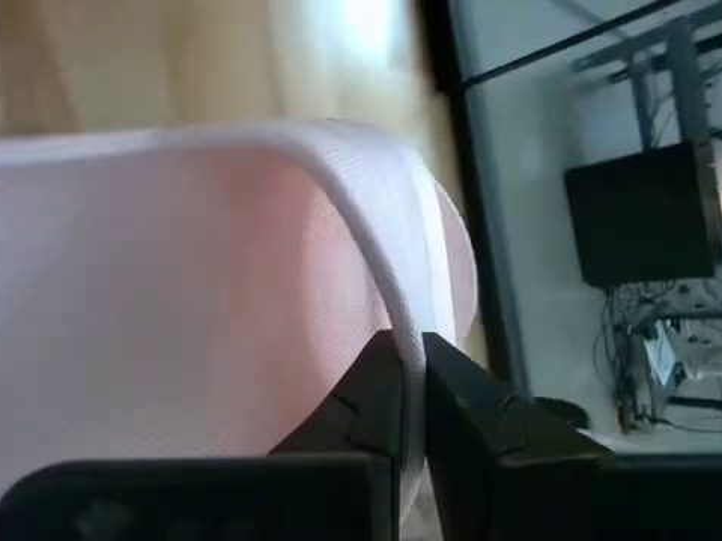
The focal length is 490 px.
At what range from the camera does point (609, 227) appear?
7.691 feet

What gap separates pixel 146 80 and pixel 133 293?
98mm

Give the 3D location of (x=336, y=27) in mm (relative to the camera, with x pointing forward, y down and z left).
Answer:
(267, -133, 14)

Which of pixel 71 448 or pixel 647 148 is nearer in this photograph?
pixel 71 448

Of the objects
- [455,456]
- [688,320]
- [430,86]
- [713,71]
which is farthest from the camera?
[688,320]

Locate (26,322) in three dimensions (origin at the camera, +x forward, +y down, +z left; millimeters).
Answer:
(133, 14, 90)

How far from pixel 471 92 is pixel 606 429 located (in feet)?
8.801

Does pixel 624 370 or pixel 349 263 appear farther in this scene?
pixel 624 370

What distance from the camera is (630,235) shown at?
227.1cm

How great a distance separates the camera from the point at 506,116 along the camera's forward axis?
2.169m

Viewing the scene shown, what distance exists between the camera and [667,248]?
7.063 ft

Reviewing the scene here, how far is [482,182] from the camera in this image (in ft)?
1.046

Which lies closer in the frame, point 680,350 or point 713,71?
point 713,71

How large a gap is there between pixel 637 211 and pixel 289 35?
239.4 centimetres

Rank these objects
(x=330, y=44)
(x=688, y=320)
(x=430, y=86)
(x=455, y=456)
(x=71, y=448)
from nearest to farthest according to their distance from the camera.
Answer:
(x=455, y=456) < (x=71, y=448) < (x=330, y=44) < (x=430, y=86) < (x=688, y=320)

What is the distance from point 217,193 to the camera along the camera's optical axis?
0.482 ft

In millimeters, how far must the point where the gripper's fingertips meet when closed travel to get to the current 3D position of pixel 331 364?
48

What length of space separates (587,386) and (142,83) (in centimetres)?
261.5

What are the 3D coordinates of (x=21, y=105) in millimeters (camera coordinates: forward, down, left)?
(164, -55, 113)

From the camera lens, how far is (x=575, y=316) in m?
2.404

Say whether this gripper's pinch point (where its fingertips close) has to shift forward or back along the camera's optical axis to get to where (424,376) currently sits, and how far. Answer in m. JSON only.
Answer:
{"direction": "back", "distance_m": 0.022}

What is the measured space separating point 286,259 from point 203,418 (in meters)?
0.052

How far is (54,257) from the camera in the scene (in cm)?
13.6

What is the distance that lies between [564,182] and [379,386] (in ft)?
8.754

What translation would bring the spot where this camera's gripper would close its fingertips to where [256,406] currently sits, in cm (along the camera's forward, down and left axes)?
(3.8, 2.3, 4.4)

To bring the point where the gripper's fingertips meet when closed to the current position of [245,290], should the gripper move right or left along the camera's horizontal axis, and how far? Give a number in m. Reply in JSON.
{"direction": "left", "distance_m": 0.048}

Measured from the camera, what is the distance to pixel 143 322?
0.143 metres
